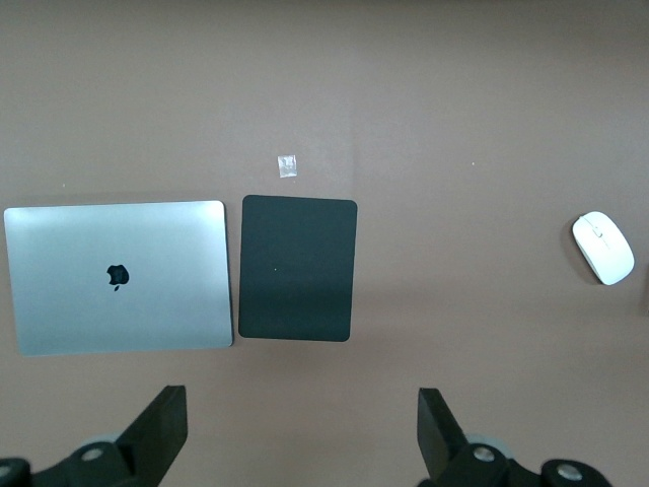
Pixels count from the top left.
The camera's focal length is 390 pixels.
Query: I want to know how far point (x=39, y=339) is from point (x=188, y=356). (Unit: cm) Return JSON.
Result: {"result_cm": 21.1}
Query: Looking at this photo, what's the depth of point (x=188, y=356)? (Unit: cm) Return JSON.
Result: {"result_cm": 57.8}
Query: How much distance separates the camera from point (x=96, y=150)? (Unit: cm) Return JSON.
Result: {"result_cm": 54.5}
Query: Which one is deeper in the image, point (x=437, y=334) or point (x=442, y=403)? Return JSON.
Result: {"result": "point (x=437, y=334)"}
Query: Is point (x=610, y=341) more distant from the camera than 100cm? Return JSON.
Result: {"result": false}
